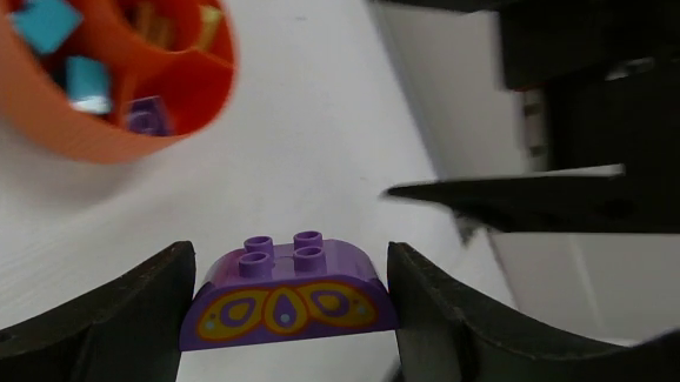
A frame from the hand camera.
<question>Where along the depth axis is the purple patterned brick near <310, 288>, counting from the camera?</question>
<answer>12.4 cm</answer>
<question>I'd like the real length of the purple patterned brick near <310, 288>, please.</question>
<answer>5.0 cm</answer>
